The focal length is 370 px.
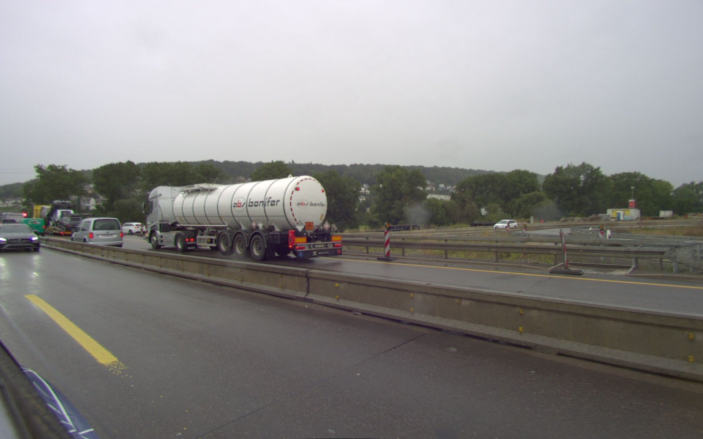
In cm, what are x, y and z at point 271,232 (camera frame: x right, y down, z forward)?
(-286, 52, 1400)

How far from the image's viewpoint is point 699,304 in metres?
6.22

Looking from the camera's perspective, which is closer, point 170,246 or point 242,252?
point 242,252

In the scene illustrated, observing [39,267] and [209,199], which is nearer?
[39,267]

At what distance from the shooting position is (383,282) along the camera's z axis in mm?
14836

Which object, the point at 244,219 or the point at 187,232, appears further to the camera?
the point at 187,232

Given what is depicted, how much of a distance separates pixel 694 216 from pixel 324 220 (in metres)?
94.3

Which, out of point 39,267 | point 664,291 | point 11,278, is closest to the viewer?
point 664,291

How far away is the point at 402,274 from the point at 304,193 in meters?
4.88

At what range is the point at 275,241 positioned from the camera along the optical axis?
13.7m

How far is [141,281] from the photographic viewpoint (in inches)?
373

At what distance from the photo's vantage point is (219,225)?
17.6 metres

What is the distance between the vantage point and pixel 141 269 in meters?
12.0

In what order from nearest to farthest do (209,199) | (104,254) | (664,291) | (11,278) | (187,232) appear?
(664,291) < (11,278) < (104,254) < (209,199) < (187,232)

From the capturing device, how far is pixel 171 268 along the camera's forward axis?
421 inches

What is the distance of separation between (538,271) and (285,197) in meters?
8.77

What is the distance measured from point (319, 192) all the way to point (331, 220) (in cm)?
127

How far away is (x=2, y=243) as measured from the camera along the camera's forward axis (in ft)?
64.7

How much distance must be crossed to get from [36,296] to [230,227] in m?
9.67

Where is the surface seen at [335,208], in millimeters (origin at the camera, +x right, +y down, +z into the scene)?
(-392, -382, 14395)

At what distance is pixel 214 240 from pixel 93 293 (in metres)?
9.25

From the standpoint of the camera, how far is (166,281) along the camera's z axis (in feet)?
34.7

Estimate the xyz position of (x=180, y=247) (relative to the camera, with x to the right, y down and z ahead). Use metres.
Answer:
(-8.77, 1.48, 19.34)
